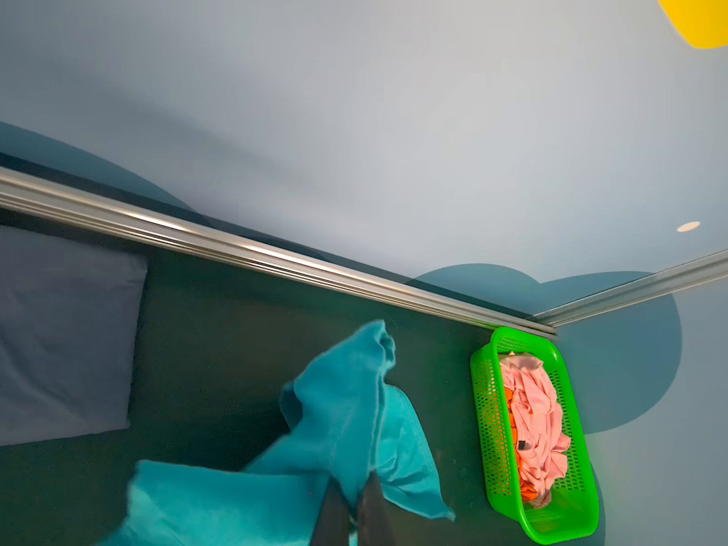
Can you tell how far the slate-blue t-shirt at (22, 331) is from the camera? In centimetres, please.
Around 30.0 cm
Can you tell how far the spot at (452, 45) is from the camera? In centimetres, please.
Around 26.6 cm
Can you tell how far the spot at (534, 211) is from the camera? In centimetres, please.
Around 45.7 cm
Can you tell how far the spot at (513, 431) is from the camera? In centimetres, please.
Around 63.8 cm
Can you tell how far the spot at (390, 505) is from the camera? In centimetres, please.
Around 48.8 cm
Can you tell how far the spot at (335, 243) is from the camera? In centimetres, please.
Around 51.3 cm
